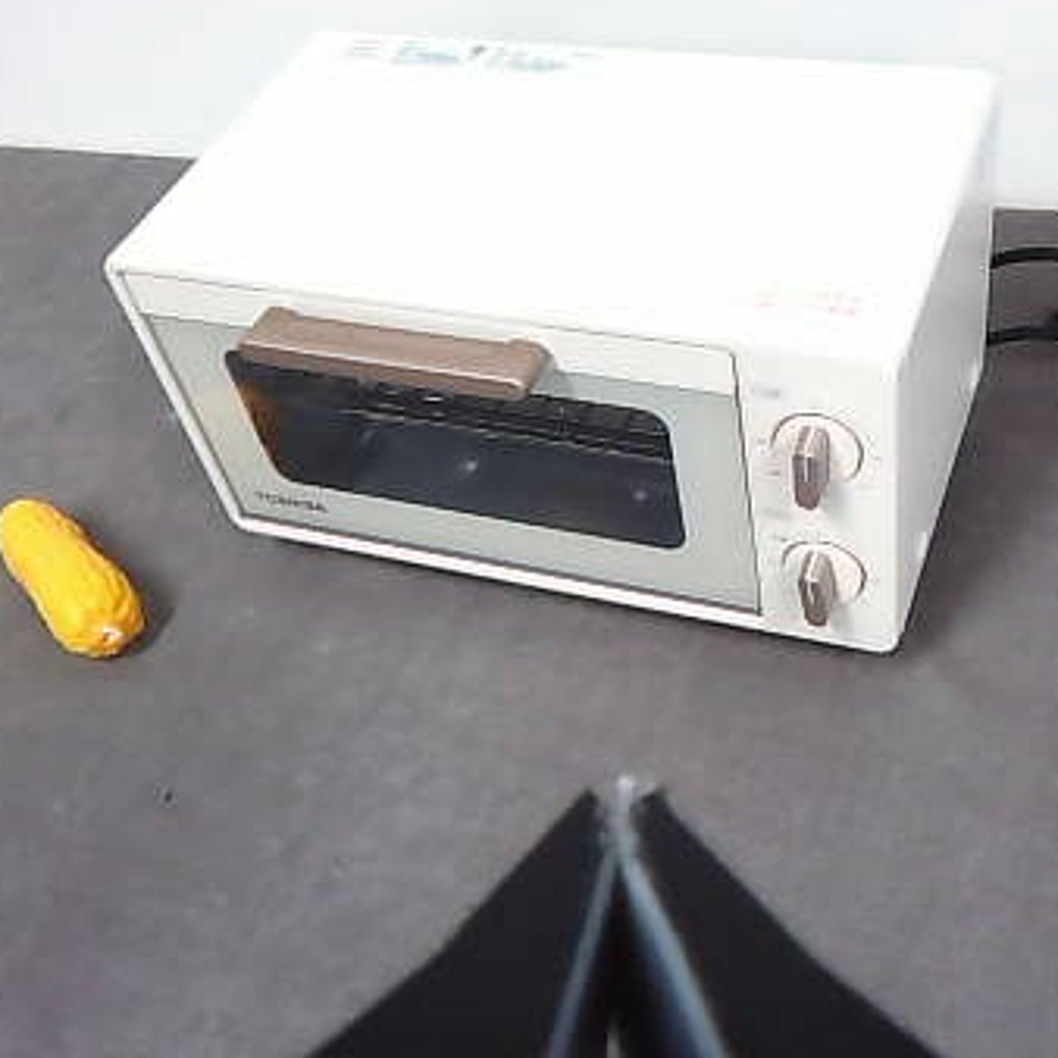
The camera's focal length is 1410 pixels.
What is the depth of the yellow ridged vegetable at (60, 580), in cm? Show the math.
Actual span ≈ 4.2 cm
Opposite edges: (34, 606), (96, 548)
Span in pixels = √((96 - 34)² + (606 - 548)²) = 85 px
Distance = focal length × actual span / span in pixels = 1410 × 4.2 / 85 = 69.7 cm
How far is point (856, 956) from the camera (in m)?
0.58
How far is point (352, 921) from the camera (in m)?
0.62
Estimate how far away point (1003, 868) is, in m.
0.60
